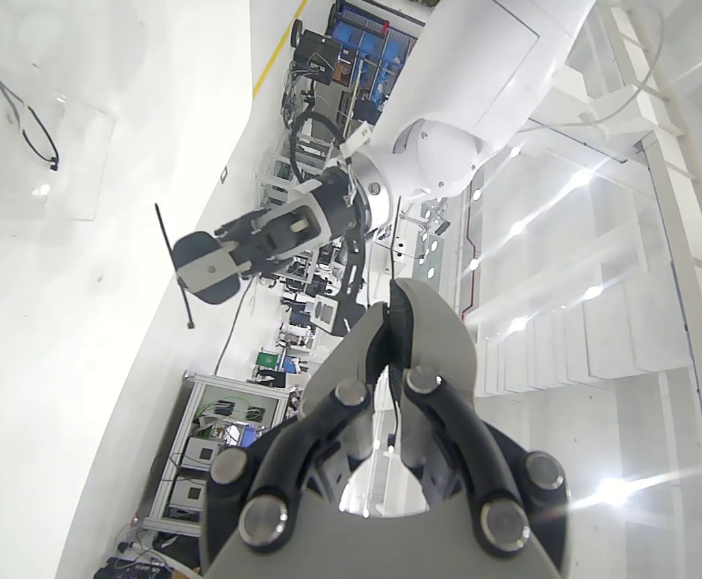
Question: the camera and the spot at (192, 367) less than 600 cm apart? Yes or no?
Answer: yes

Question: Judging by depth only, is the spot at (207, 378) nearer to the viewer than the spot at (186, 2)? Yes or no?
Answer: no

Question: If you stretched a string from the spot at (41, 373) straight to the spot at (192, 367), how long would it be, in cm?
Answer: 326.1 cm

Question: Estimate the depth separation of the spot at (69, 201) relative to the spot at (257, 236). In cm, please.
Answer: 7.6 cm

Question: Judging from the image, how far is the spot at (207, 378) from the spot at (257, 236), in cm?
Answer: 338.2 cm

